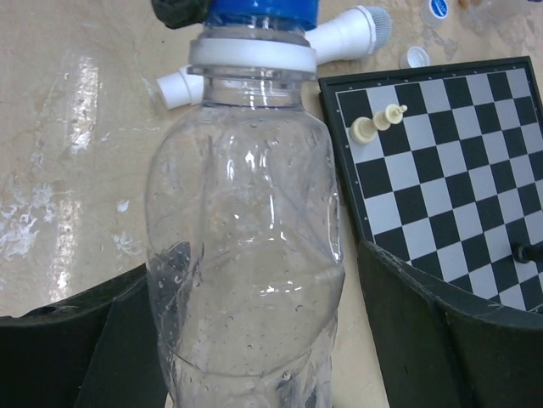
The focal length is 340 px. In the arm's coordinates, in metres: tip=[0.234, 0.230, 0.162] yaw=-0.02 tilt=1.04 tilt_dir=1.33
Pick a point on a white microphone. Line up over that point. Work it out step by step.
White microphone: pixel (361, 30)
Where the gripper would land: (217, 249)
Gap right in the image ~ 0.121 m
Gap up in the image ~ 0.202 m
Image right, in the arm's axes = (cos(yaw), sin(yaw)) = (cos(-0.02), sin(-0.02)) = (1.000, -0.020)
Image up, in the arm's axes = (-sin(yaw), cos(yaw)) = (0.020, 1.000)
Move = gap right * image right + gap up * image up = 0.121 * (1.000, -0.020) + 0.202 * (0.020, 1.000) = (0.125, 0.200) m
New position = tip + move = (0.234, 0.230) + (0.125, 0.200) = (0.359, 0.430) m
Distance to move = sqrt(0.125**2 + 0.200**2) = 0.236 m
Lined up before the move (within 0.02 m)? 0.236 >= 0.02, so no
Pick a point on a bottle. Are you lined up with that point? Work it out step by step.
Bottle: pixel (246, 275)
Where the gripper would land: (217, 249)
Gap right in the image ~ -0.033 m (measured parallel to the ground, though from here the point appears right of the landing spot)
Gap up in the image ~ -0.006 m
Image right, in the arm's axes = (cos(yaw), sin(yaw)) = (cos(-0.02), sin(-0.02)) = (1.000, -0.020)
Image up, in the arm's axes = (-sin(yaw), cos(yaw)) = (0.020, 1.000)
Move = gap right * image right + gap up * image up = -0.033 * (1.000, -0.020) + (-0.006) * (0.020, 1.000) = (-0.033, -0.005) m
New position = tip + move = (0.234, 0.230) + (-0.033, -0.005) = (0.201, 0.225) m
Distance to move = sqrt((-0.033)**2 + (-0.005)**2) = 0.033 m
Lined up (within 0.02 m)? 0.033 >= 0.02, so no
